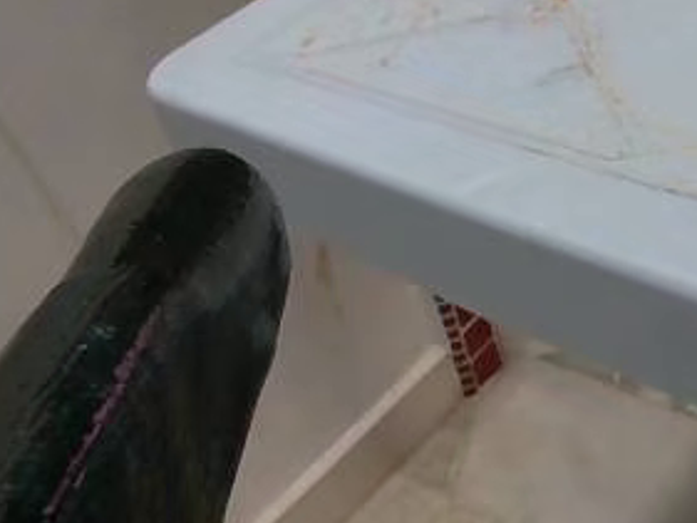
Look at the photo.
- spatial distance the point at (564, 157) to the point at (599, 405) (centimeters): 86.0
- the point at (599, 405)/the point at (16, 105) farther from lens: point at (599, 405)
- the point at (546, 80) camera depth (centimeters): 29.7
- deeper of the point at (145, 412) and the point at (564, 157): point at (564, 157)
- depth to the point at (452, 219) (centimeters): 26.9
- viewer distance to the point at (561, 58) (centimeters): 30.4
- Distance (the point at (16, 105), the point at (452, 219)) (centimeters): 54.6
